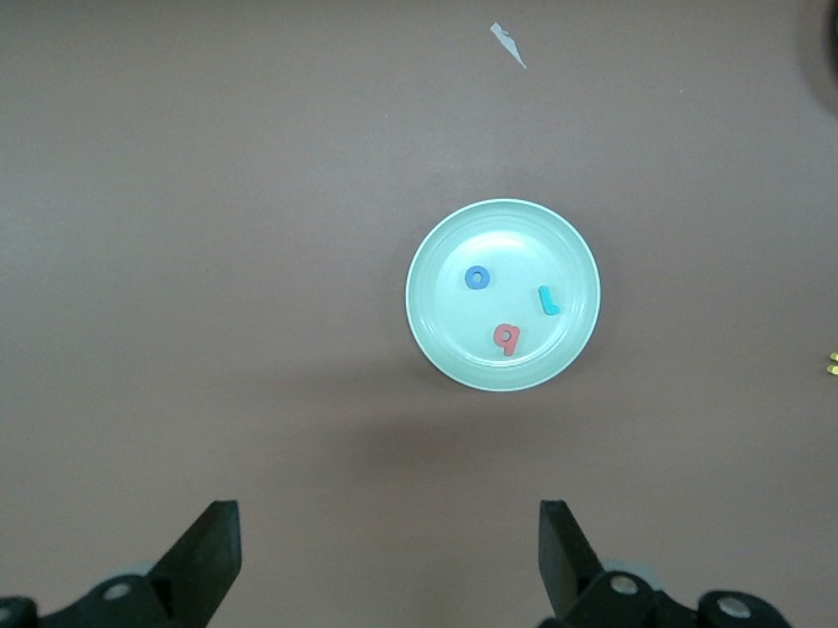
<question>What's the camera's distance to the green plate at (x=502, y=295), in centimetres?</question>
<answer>53.9 cm</answer>
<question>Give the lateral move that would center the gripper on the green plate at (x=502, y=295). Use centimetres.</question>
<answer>9.3 cm to the right</answer>
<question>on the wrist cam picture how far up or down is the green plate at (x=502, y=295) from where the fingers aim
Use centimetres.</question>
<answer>5.5 cm up</answer>
